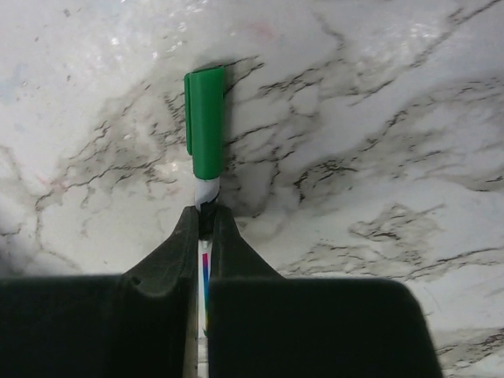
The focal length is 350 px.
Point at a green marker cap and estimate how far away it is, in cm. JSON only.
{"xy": [204, 85], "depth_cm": 11.7}
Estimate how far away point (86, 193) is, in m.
0.16
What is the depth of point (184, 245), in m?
0.10
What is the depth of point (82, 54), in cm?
12.8
